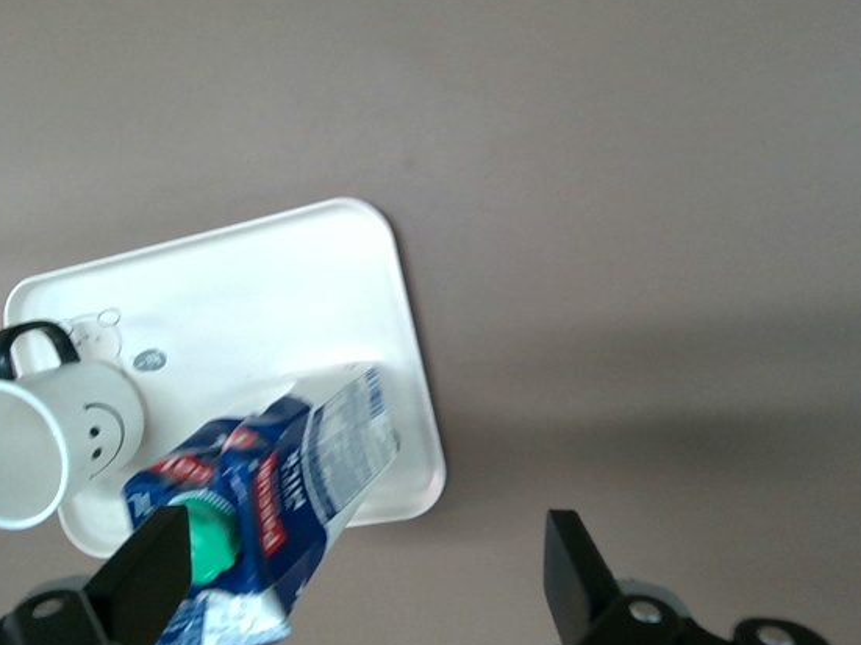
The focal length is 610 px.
Where along the depth axis is the milk at [277, 506], counting from the camera (m)?
Answer: 0.261
Determine the axial distance between the fingertips and the cup at [28, 445]. Answer in m.
Answer: 0.268
Left or right of the claw is the milk at [277, 506]?
Answer: left
Is the gripper to the left of the cup at [28, 445] in the image? (Y/N)
Answer: N
